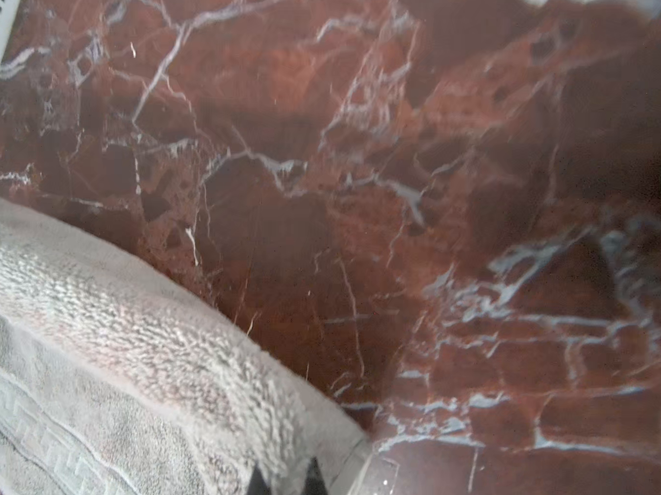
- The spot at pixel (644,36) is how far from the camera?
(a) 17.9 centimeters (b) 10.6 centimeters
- (a) 17.9 centimeters
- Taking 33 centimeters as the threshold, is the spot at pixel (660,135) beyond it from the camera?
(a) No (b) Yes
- (a) No
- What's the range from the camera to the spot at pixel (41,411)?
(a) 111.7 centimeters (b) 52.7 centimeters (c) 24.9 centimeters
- (c) 24.9 centimeters
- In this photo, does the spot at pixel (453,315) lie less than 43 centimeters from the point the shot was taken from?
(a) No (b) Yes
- (b) Yes
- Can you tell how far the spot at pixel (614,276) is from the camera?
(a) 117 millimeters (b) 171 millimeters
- (b) 171 millimeters
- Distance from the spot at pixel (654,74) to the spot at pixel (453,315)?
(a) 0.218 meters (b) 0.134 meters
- (b) 0.134 meters
